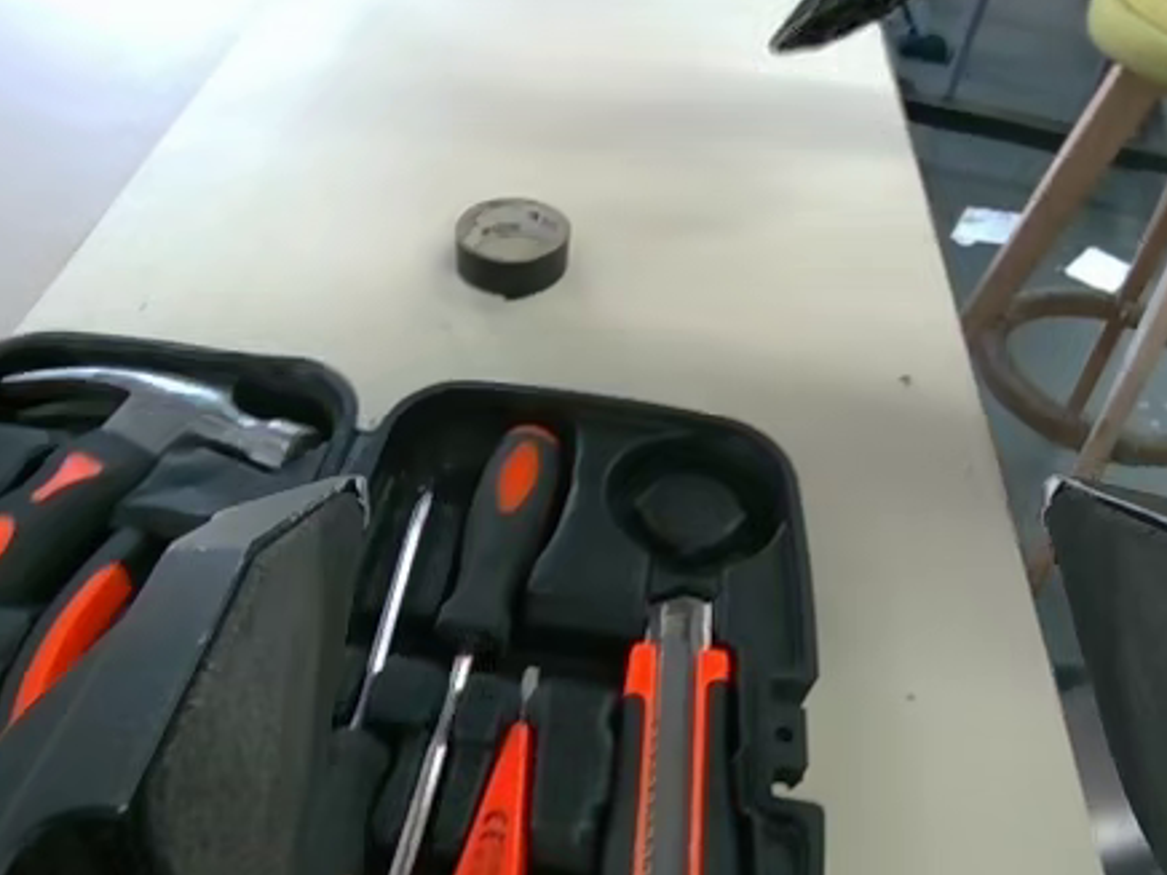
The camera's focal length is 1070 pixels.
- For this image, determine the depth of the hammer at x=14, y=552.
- About 29.2 cm
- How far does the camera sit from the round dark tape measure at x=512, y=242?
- About 45.0 cm
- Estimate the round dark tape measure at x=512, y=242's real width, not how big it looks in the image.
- About 4.7 cm
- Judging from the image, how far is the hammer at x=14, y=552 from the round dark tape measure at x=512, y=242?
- About 23.1 cm
